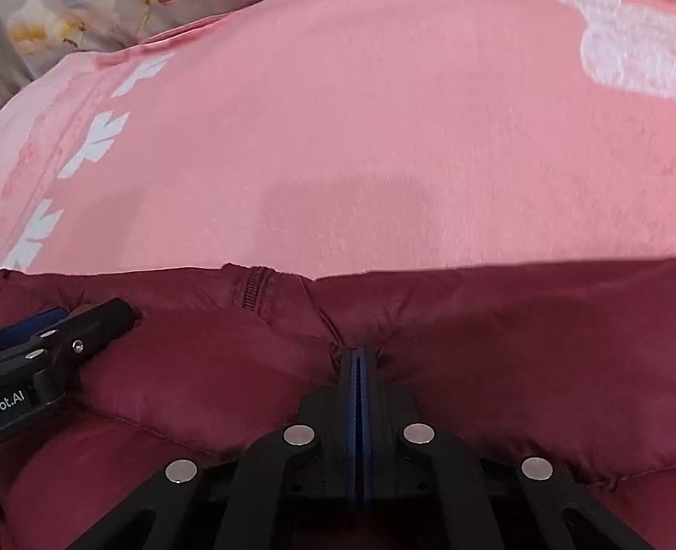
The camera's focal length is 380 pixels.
Depth-wise, which is further back, point 641,323 or point 308,159? point 308,159
Point 115,111 is less than 70 centimetres from camera, true? yes
Tell me the distance from the viewpoint to point 142,285. about 17.8 centimetres
Depth to point 215,260, please. about 20.6 centimetres
Range to point 524,201? about 16.5 centimetres
